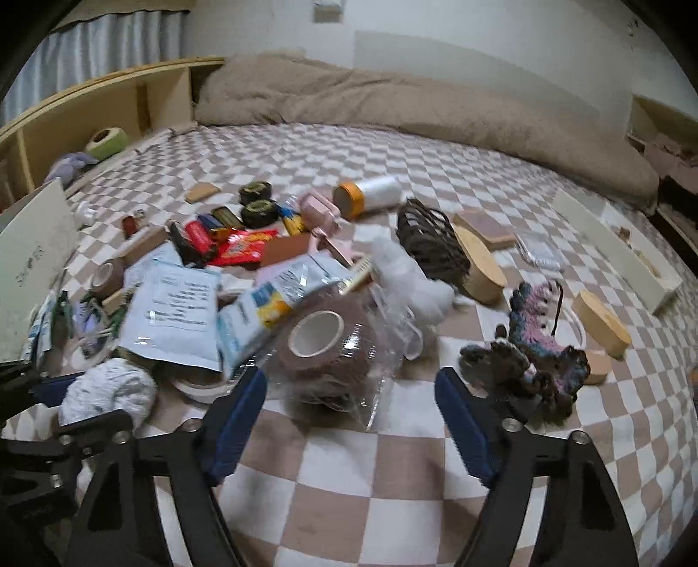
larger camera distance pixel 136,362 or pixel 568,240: Pixel 568,240.
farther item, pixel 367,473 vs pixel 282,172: Pixel 282,172.
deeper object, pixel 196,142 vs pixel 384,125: Pixel 384,125.
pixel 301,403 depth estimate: 15.0 centimeters.
